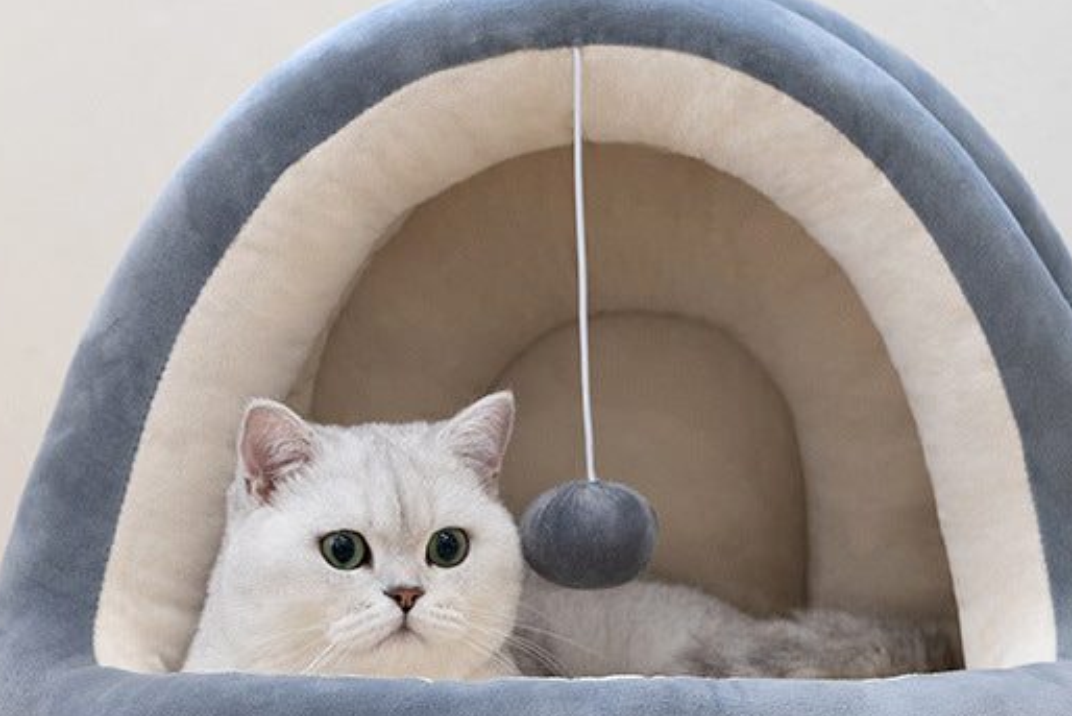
Input: Tell me the distance between the camera and the hanging toy ball at 589,504. (in meters) Reply in plain English.
Output: The hanging toy ball at 589,504 sits about 0.959 m away.
Input: Check whether pixel 716,136 lies at a greater depth than pixel 708,539. Return a boolean.
Output: false
Input: Give me the depth of the white string. (in meters) Reply in plain English.
Output: 1.028 m or so.
Input: What's the straight distance from the white string at 582,268 over to the hanging toy ball at 589,504 in meters? Reply in plain English.
Output: Looks like 0.114 m.
